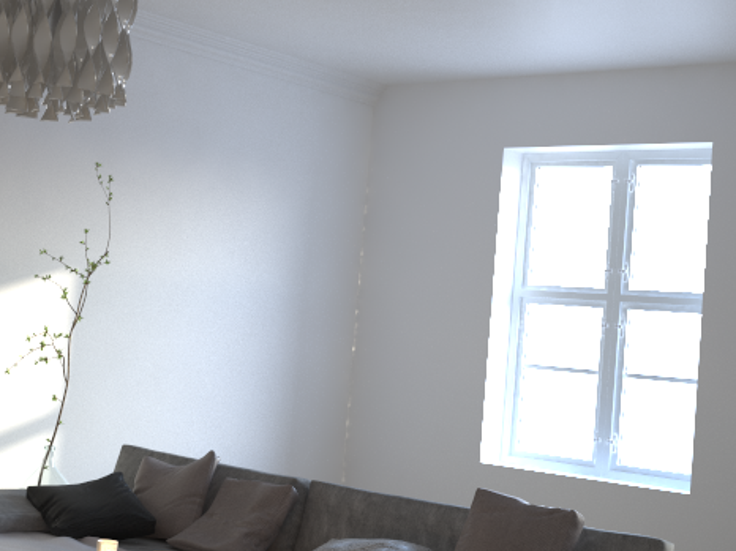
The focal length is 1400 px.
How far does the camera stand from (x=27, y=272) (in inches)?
250

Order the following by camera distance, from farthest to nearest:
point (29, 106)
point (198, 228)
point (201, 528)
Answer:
1. point (198, 228)
2. point (201, 528)
3. point (29, 106)

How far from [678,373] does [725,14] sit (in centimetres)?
202

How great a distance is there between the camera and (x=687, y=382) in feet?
23.6

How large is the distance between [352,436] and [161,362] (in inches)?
61.6

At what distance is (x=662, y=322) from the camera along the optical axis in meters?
7.32

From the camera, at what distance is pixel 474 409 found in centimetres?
767

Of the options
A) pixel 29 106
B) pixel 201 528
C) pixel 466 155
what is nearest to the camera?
pixel 29 106

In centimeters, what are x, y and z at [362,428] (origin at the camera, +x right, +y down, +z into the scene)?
(-4, 88, 813)

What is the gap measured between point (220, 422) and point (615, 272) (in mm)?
2219

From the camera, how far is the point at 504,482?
7516 mm

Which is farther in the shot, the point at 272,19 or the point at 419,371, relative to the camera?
the point at 419,371

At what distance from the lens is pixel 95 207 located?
6.64 m

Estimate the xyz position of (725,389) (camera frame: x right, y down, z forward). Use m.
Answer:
(1.70, 0.54, 6.81)

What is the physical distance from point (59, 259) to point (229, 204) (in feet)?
3.86

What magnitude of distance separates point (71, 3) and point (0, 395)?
11.8ft

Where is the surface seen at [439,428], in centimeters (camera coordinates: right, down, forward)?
(39, 84, 780)

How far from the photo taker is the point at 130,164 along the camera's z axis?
6.80 metres

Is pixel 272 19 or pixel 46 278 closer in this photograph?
pixel 46 278

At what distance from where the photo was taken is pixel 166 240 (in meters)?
7.01

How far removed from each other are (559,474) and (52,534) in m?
2.94

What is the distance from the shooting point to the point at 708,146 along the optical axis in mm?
7084

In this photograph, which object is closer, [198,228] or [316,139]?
[198,228]
